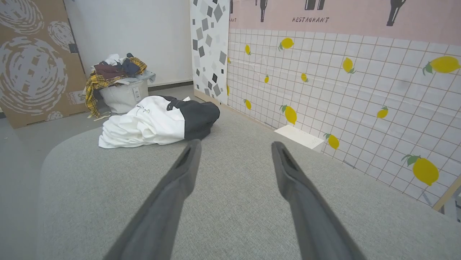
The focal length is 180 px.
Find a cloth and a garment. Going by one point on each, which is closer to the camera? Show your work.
Cloth: pixel (167, 120), depth ≈ 39.1 cm
Garment: pixel (108, 70), depth ≈ 123.6 cm
Depths: 39.1 < 123.6
Answer: cloth
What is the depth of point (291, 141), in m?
0.436
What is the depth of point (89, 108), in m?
1.317
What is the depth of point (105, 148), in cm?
39.0
